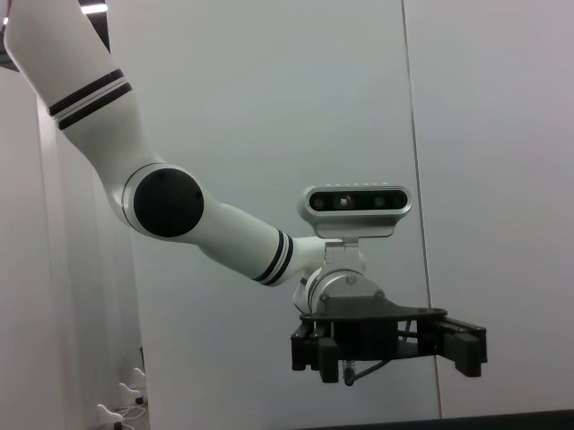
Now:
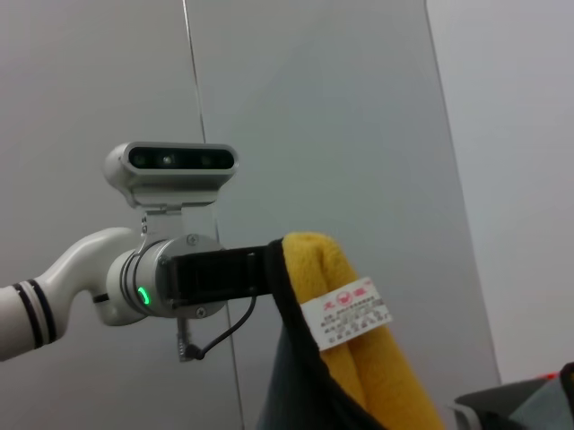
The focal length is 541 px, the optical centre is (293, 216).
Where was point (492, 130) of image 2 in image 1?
out of view
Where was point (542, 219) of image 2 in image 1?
out of view
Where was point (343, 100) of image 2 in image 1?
out of view
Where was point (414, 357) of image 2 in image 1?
out of view
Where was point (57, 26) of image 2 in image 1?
out of view
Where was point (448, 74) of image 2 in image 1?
out of view
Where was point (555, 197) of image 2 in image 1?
out of view
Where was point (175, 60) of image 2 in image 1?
out of view
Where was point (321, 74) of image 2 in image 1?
out of view
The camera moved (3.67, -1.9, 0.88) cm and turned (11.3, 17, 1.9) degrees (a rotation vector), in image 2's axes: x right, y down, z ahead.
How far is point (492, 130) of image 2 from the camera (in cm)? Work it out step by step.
Match in image 1: out of view, so can't triangulate
Estimated depth ≈ 81.0 cm
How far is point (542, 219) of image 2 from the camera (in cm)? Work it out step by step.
Match in image 1: out of view, so can't triangulate
Estimated depth ≈ 73.7 cm
